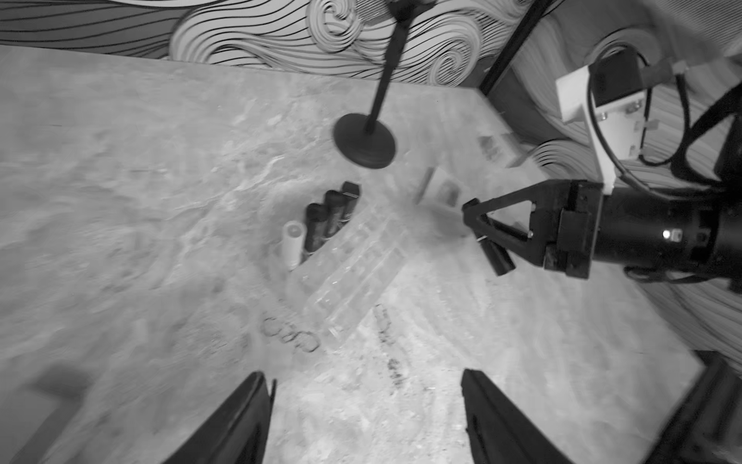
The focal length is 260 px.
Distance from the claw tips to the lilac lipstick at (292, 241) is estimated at 12.7 centimeters.
